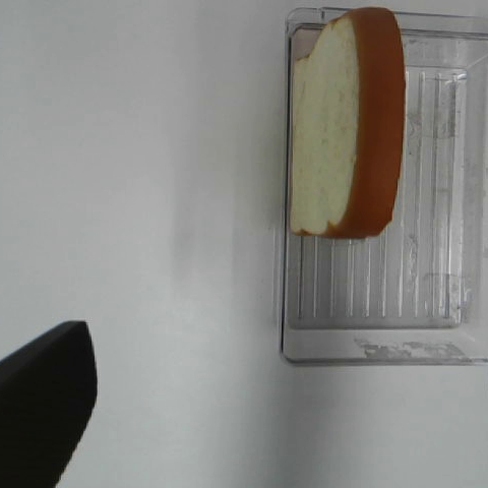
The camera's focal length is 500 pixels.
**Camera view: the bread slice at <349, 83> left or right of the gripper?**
right

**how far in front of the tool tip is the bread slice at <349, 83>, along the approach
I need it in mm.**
107

